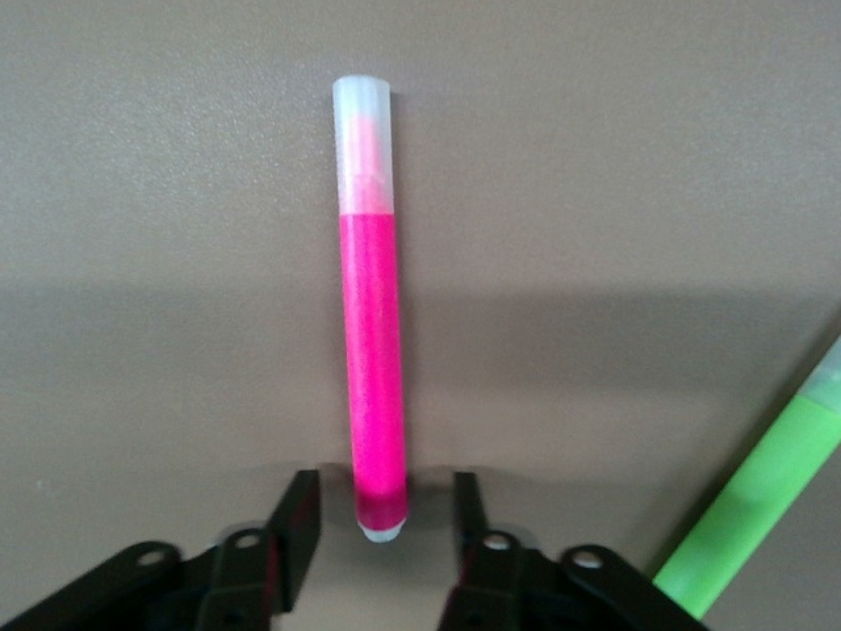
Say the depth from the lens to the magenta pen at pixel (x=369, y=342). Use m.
0.142
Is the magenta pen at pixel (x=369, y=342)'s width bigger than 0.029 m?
no
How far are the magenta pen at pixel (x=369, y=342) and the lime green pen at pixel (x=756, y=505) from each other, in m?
0.123
